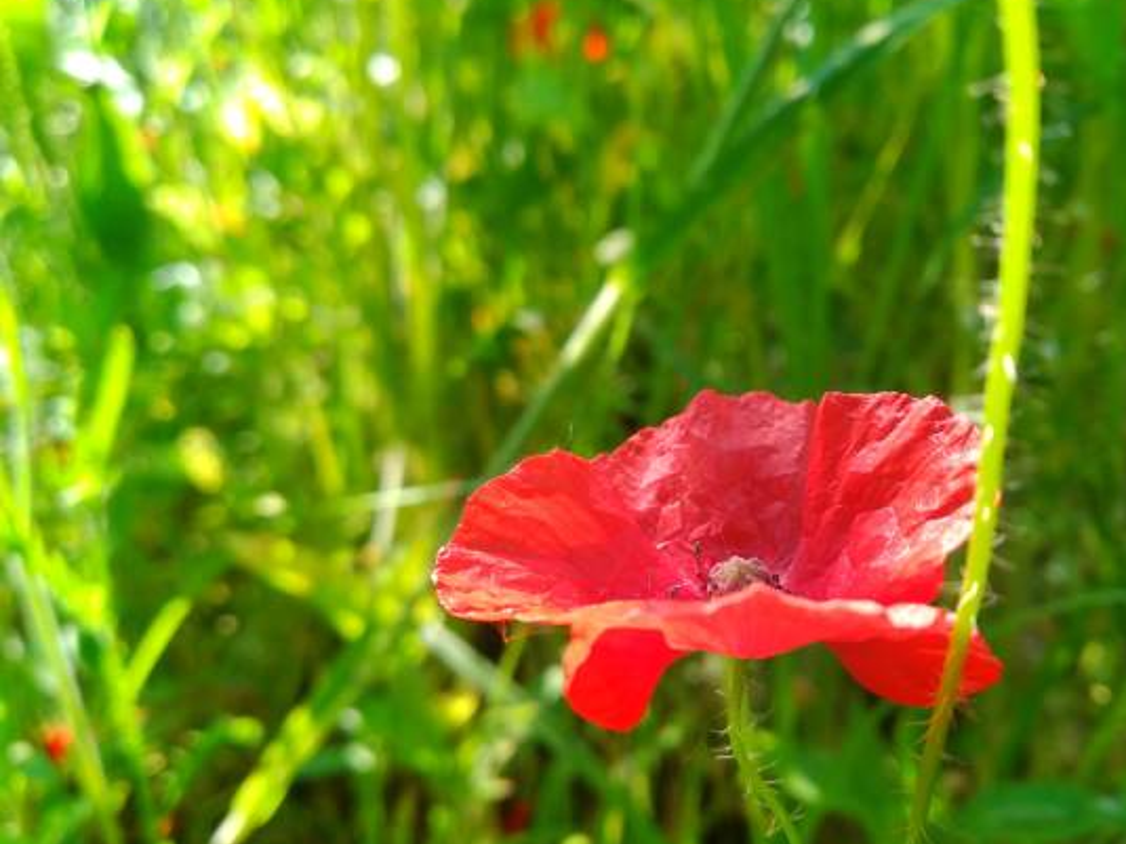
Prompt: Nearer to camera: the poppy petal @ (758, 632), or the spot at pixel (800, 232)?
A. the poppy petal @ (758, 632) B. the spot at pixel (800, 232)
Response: A

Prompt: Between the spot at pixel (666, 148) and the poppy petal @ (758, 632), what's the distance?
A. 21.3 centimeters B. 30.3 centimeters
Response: B

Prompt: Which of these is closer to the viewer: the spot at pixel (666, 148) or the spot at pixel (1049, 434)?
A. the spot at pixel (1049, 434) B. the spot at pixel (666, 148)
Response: A

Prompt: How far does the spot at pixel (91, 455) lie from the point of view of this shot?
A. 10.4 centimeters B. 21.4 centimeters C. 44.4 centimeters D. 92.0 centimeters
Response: C

